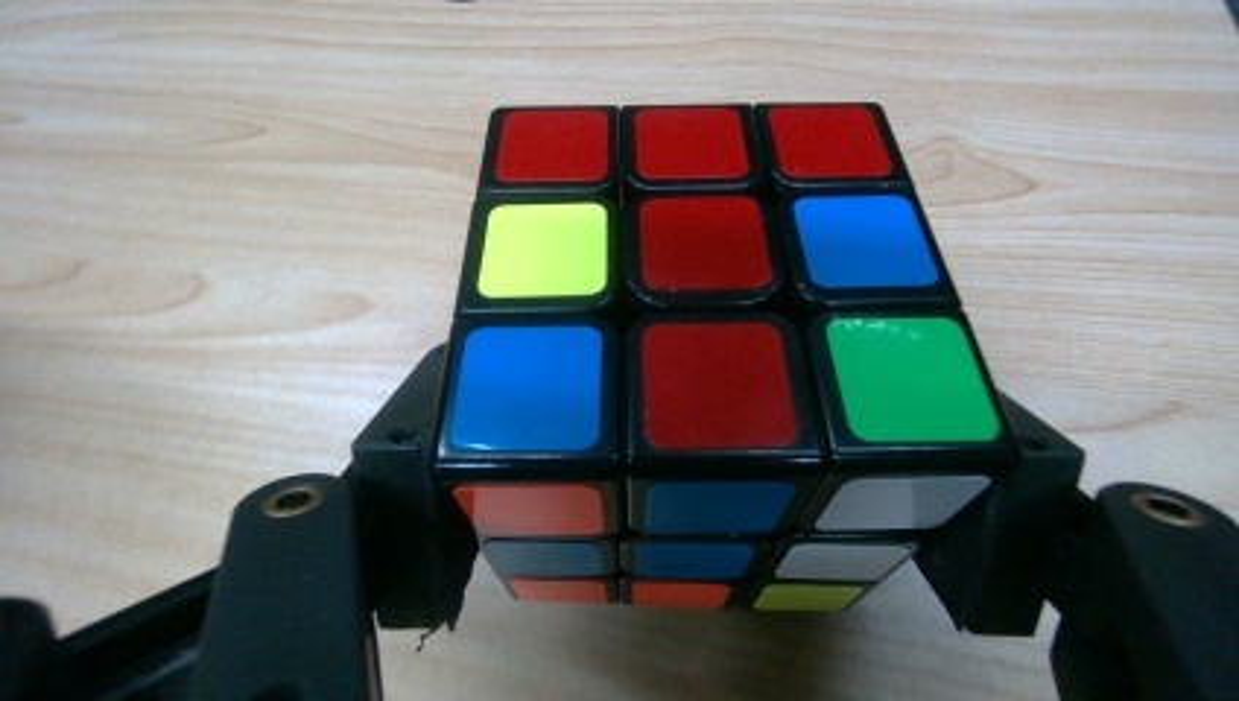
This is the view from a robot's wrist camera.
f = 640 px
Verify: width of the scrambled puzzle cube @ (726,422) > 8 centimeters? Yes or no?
no
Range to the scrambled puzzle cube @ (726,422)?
Approximately 5.9 centimeters.
